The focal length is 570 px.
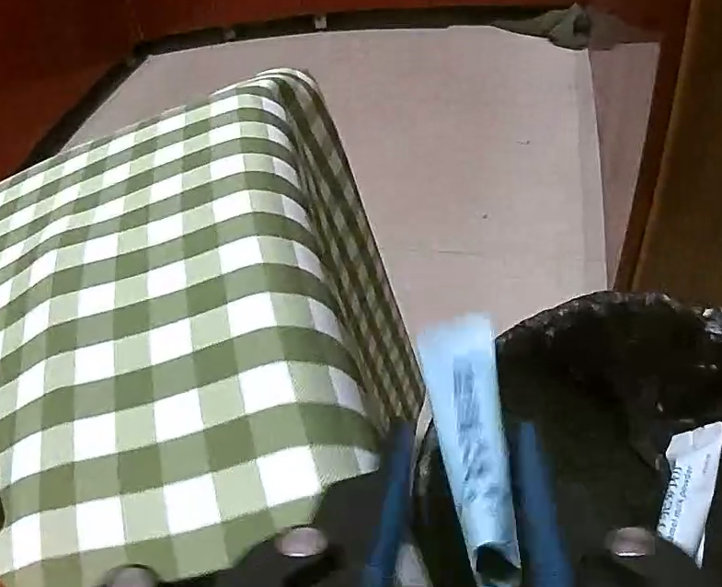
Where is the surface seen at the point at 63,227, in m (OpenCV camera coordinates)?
(-0.135, -0.029, 0.229)

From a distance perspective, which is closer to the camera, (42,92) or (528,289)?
(528,289)

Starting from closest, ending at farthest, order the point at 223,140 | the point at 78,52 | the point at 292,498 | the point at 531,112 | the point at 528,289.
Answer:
the point at 292,498 → the point at 223,140 → the point at 528,289 → the point at 531,112 → the point at 78,52

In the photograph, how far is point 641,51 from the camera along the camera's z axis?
0.540 metres

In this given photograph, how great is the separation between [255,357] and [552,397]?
19.7 cm

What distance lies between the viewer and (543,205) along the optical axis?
3.276ft

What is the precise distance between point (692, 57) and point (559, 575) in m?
0.496

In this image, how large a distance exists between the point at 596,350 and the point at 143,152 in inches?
10.27

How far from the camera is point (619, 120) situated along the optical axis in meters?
0.726

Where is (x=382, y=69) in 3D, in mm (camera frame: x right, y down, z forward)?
(40, -591, 1424)

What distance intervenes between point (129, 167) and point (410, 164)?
3.071ft

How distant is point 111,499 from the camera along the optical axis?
14.1 centimetres

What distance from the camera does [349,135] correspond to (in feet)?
4.095

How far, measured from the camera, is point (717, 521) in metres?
0.242

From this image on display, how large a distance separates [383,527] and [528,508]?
2.5 cm

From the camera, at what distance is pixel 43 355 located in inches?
7.03

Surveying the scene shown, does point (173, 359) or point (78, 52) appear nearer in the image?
point (173, 359)

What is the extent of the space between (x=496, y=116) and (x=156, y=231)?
1122 mm

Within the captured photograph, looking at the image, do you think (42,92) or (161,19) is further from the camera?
(161,19)

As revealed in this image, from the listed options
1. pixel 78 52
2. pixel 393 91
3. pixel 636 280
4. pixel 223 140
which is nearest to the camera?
pixel 223 140

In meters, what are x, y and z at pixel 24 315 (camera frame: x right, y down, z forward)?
(-0.135, 0.008, 0.197)

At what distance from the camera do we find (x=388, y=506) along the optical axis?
93mm

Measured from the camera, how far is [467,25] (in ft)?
4.996
